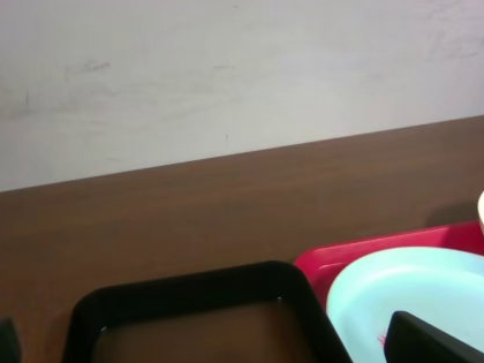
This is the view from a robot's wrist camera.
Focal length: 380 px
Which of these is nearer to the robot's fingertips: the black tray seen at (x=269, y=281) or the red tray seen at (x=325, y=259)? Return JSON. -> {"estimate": "black tray"}
